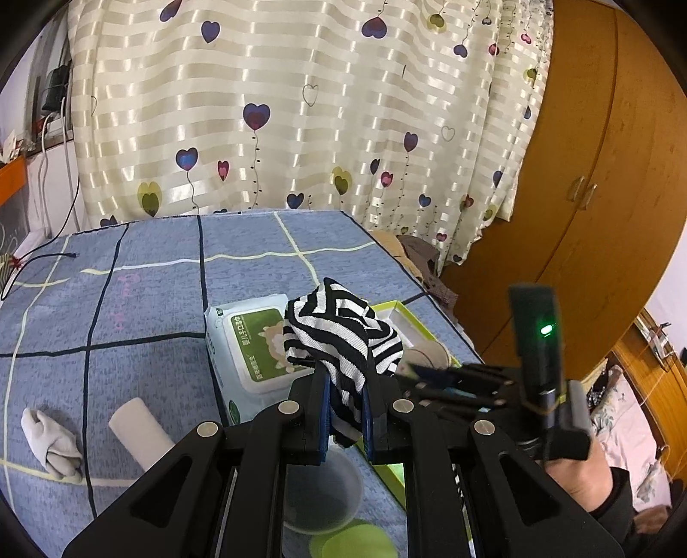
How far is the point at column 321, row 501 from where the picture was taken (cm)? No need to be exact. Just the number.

14

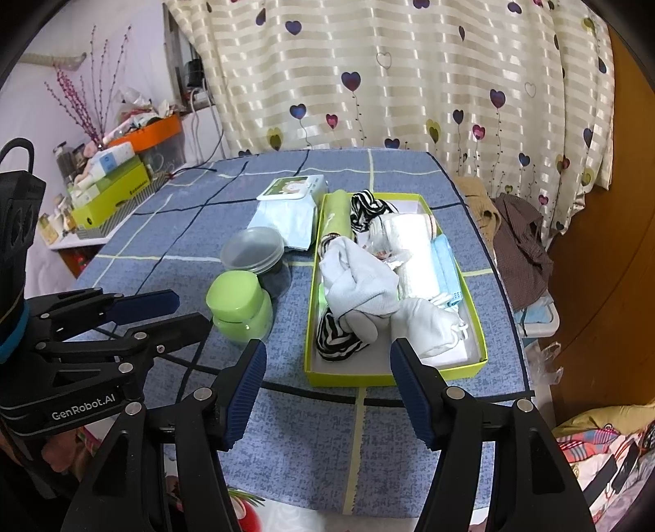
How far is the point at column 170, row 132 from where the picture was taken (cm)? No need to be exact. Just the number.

66

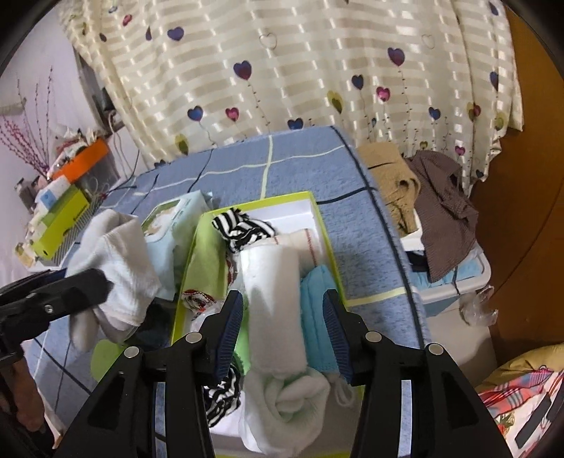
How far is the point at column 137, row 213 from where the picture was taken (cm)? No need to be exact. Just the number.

42

